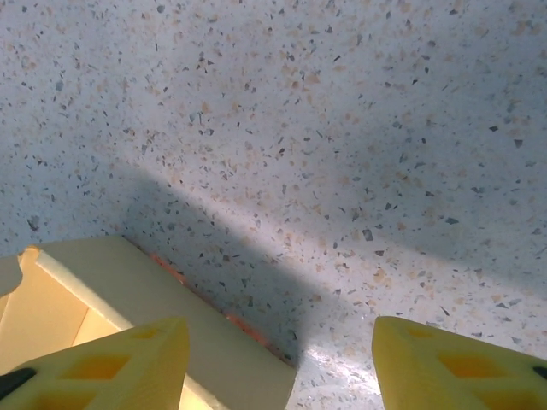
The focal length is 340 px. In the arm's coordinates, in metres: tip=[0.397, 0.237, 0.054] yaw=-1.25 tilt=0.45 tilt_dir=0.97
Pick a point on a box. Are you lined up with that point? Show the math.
Box: at (128, 290)
Going straight down, the gripper lands at: (308, 285)
Gap right in the picture ~ -0.063 m
Gap up in the picture ~ 0.002 m
Picture right, in the arm's axes = (cos(yaw), sin(yaw)) = (cos(-1.25), sin(-1.25)) = (0.315, -0.949)
Picture up, in the arm's axes = (-sin(yaw), cos(yaw)) = (0.949, 0.315)
Move = gap right * picture right + gap up * picture up = -0.063 * (0.315, -0.949) + 0.002 * (0.949, 0.315) = (-0.018, 0.060) m
Target = tip + move = (0.397, 0.237) + (-0.018, 0.060) = (0.379, 0.297) m
Distance to move = sqrt((-0.018)**2 + 0.060**2) = 0.063 m
Lined up (within 0.02 m)? 0.063 >= 0.02, so no
